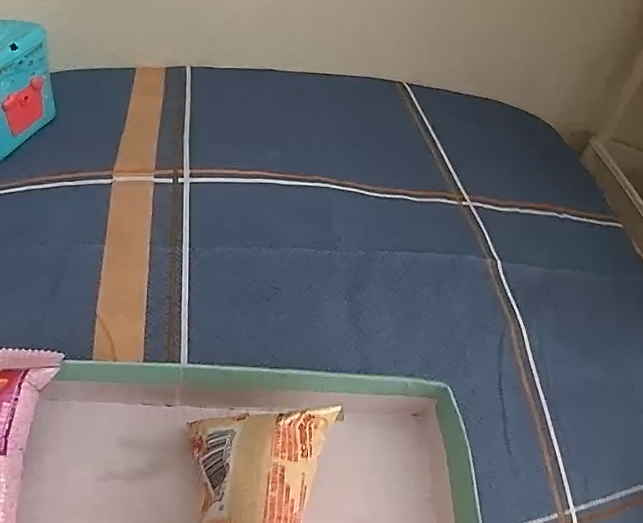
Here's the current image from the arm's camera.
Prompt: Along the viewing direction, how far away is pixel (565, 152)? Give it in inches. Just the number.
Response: 19.3

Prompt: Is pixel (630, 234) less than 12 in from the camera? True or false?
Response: False

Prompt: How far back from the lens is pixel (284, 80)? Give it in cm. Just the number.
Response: 43.4

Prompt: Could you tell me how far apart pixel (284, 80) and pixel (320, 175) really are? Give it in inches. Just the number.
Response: 5.4

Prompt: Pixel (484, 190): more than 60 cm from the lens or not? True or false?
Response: False

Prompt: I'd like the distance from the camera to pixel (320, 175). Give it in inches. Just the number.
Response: 13.6

